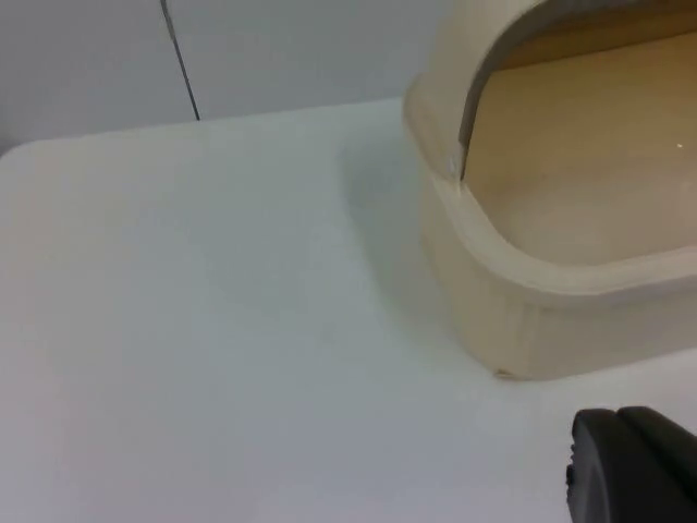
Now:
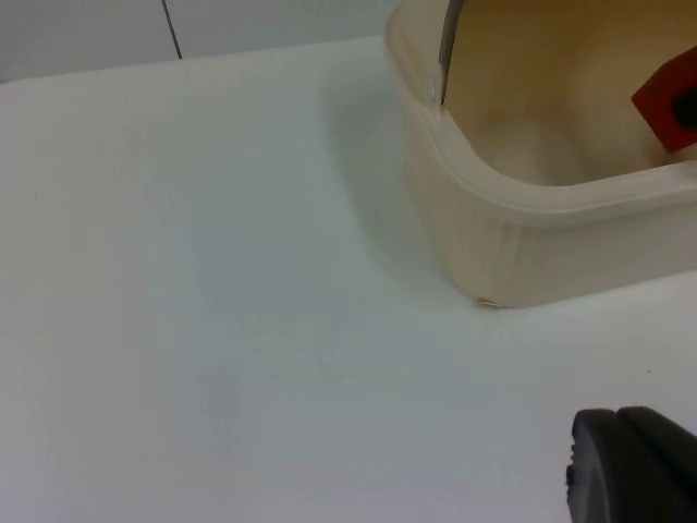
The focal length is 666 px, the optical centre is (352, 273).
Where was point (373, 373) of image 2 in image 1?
[389, 448]
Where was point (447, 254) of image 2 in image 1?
[464, 324]
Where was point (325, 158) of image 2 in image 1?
[340, 221]
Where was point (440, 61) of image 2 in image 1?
[460, 140]
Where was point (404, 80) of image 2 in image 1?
[423, 154]
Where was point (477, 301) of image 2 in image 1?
[494, 372]
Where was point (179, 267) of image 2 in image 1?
[193, 332]
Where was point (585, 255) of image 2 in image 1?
[605, 332]
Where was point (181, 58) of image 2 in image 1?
[199, 119]
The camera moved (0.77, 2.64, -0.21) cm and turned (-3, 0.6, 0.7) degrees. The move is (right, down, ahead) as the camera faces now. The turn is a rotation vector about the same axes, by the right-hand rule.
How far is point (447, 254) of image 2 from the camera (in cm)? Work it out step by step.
In image 1: (464, 324)
Lens distortion: small
With the camera's turn undone = (464, 324) rotated by (3, -0.6, -0.7) degrees = (457, 288)
Parallax in y = 288 - 254 = 34 px
Pixels from centre = 288 - 273 = 15 px
Depth = (focal length · move down - pixels from centre · move ahead) / parallax = (666 · 2.64 - 15 · (-0.21)) / 34 = (1758.24 - (-3.15)) / 34 = 1761.39 / 34 = 51.8 cm
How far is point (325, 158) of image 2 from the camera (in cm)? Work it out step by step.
In image 1: (340, 221)
Lens distortion: small
With the camera's turn undone = (340, 221) rotated by (3, -0.6, -0.7) degrees = (332, 186)
Parallax in y = 186 - 158 = 28 px
Pixels from centre = 186 - 273 = -87 px
Depth = (focal length · move down - pixels from centre · move ahead) / parallax = (666 · 2.64 - (-87) · (-0.21)) / 28 = (1758.24 - 18.27) / 28 = 1739.97 / 28 = 62.1 cm
